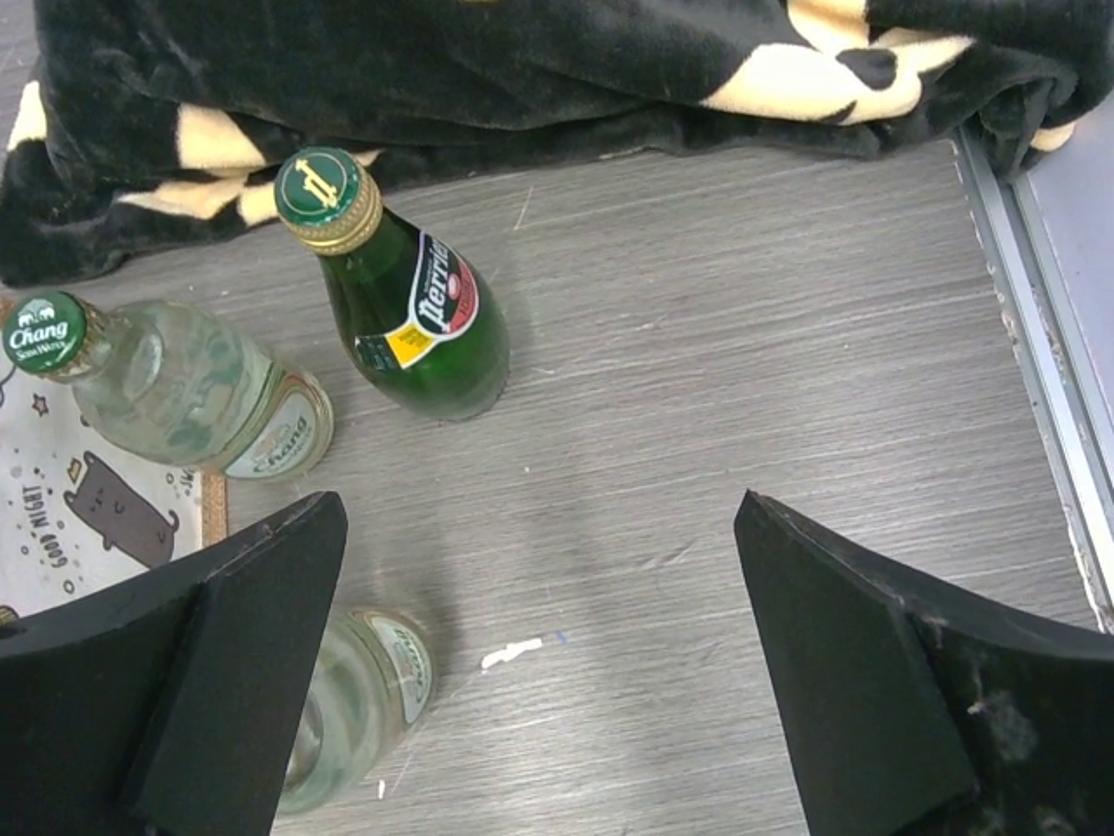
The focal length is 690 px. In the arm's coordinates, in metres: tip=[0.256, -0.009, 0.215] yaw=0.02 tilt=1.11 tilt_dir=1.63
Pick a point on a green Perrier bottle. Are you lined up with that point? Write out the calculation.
Green Perrier bottle: pixel (409, 296)
Spot straight below the gripper: (579, 553)
Error right in the image ≈ -0.051 m
Error up in the image ≈ 0.081 m
Image right, in the arm's axes = (cos(yaw), sin(yaw)) = (cos(0.02), sin(0.02)) = (1.000, 0.020)
Image up, in the arm's axes = (-sin(yaw), cos(yaw)) = (-0.020, 1.000)
Move = error right × image right + error up × image up = -0.051 × (1.000, 0.020) + 0.081 × (-0.020, 1.000) = (-0.053, 0.080) m
New position = tip + move = (0.256, -0.009) + (-0.053, 0.080) = (0.203, 0.071) m
Length of the move = √((-0.053)² + 0.080²) = 0.096 m
Lined up (within 0.02 m)? 0.096 ≥ 0.02, so no
